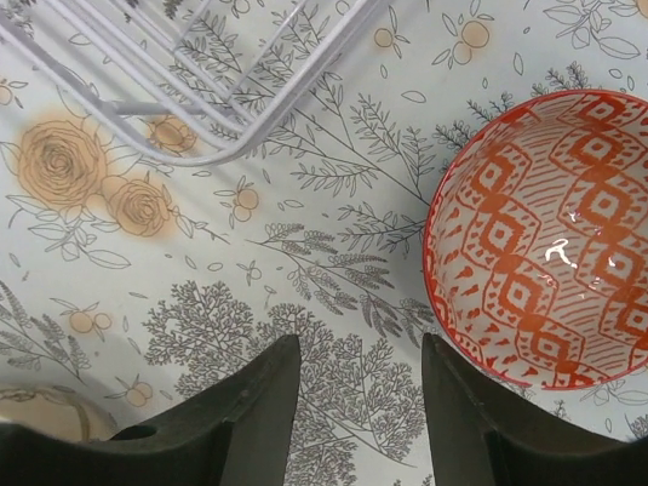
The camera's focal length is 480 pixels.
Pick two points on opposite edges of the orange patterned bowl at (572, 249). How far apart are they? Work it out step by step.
Physical span ≈ 11.6 cm
Edges: (573, 91), (573, 388)
Span in pixels = 388 - 91 = 297 px
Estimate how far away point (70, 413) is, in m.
0.213
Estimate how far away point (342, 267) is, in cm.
23.9
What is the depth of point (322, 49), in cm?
21.5
